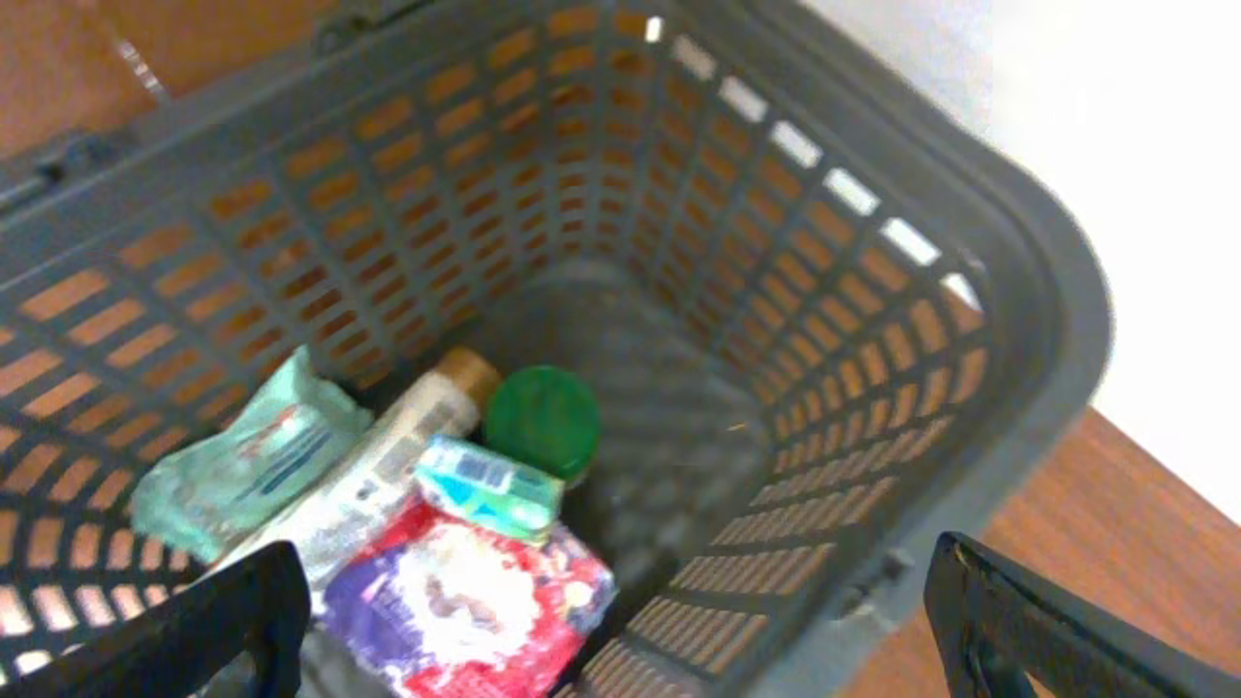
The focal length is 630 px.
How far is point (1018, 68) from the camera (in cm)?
41.4
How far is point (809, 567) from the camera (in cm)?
22.2
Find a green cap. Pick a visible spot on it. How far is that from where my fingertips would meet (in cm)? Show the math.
Where the fingertips would meet: pixel (615, 573), depth: about 9.5 cm
Green cap: pixel (540, 425), depth: about 36.8 cm
Forward = object depth - fingertip depth = 36.8 - 9.5 = 27.3 cm
Right of the fingertips: about -4.7 cm
Down from the fingertips: about 1.0 cm
Straight-line distance = sqrt(forward^2 + right^2 + down^2) = sqrt(27.3^2 + (-4.7)^2 + 1.0^2) = 27.7 cm
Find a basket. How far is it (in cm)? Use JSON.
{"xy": [627, 190], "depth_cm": 42.5}
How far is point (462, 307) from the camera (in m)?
0.44
